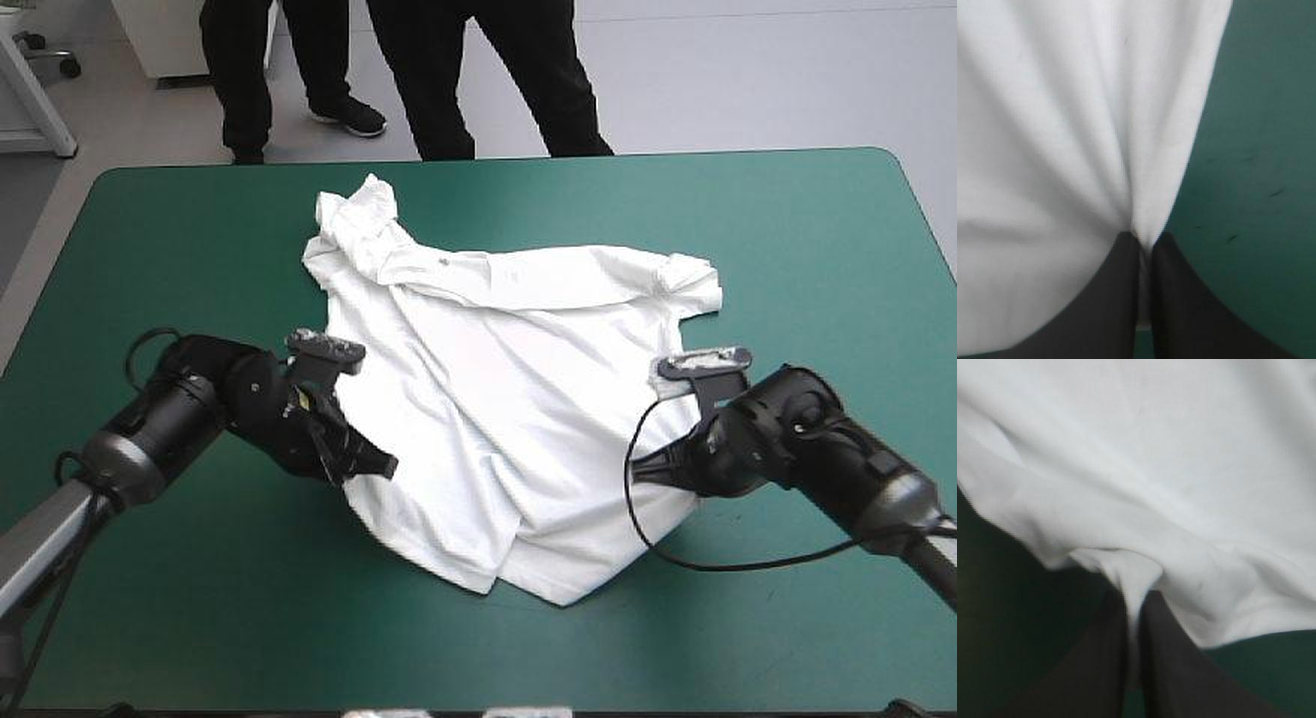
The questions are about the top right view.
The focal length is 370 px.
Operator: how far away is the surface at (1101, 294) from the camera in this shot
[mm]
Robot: 83 mm.
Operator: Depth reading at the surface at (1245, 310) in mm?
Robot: 211 mm.
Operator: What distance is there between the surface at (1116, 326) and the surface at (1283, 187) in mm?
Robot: 152 mm.
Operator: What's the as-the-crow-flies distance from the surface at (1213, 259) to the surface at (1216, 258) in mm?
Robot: 2 mm.
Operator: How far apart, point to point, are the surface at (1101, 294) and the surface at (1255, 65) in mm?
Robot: 142 mm.
